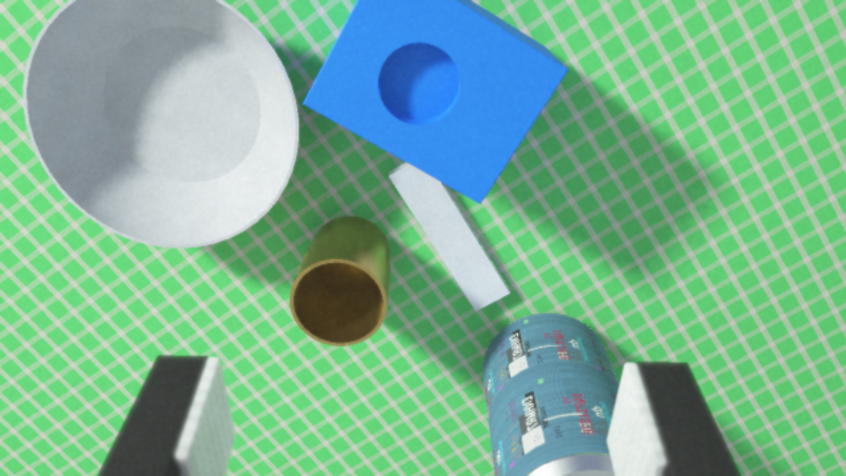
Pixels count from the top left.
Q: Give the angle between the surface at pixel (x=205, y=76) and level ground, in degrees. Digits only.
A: 0
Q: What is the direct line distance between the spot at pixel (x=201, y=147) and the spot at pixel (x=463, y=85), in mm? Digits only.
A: 139
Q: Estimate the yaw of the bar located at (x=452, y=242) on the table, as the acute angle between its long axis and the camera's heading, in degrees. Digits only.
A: 32
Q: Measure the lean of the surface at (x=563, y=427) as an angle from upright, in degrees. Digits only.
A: 0
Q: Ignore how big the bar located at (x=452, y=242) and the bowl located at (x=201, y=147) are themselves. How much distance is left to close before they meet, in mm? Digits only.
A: 49
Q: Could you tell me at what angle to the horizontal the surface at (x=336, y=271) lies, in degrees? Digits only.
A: 0
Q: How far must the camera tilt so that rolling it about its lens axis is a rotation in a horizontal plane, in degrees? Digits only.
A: 22
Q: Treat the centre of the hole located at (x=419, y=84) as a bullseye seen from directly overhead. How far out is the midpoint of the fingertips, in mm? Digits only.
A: 29
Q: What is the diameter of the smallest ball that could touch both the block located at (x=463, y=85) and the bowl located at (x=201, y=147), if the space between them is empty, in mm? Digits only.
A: 9
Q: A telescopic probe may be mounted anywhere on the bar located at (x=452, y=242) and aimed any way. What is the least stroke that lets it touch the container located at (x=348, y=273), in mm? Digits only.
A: 19
